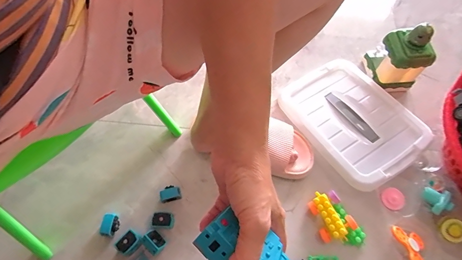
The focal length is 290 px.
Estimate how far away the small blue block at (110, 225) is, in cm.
51.6
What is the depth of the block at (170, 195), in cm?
54.0
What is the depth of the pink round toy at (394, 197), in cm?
54.7
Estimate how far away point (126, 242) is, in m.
0.481
